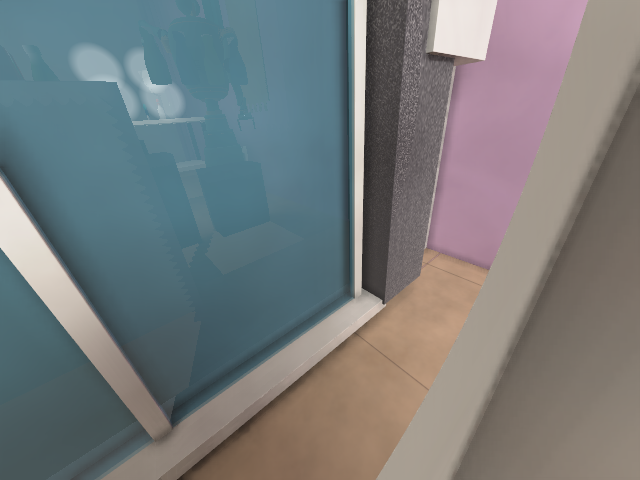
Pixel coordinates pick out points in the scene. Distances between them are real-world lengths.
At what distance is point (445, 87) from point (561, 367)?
878mm

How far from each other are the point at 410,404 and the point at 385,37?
3.158 ft

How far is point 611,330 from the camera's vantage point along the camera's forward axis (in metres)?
0.07

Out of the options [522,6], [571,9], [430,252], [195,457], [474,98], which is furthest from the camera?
[430,252]

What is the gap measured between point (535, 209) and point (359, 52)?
2.426 ft

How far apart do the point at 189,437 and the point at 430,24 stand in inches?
45.75

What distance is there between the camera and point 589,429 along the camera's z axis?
0.08m

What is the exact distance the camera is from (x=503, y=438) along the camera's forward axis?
0.11 metres

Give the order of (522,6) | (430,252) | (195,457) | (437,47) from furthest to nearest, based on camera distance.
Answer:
(430,252), (522,6), (437,47), (195,457)

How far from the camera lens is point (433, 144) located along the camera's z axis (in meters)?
0.79

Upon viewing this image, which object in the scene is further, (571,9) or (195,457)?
(571,9)

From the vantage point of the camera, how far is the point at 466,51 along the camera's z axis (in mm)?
707

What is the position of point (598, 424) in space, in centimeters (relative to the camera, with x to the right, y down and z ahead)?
(9.5, 6.3, 8.1)

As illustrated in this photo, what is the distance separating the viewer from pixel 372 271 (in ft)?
3.02

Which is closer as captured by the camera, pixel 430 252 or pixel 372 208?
pixel 372 208

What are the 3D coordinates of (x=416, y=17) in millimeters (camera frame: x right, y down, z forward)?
(225, -519, 558)

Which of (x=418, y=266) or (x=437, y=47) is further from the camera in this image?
(x=418, y=266)

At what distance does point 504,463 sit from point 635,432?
6.5 cm

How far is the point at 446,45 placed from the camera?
63.4 cm

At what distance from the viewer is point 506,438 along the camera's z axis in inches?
4.36

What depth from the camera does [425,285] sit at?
1.10m

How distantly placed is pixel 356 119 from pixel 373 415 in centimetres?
80.8

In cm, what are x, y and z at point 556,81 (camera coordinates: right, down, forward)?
(78.7, -52.8, 79.5)
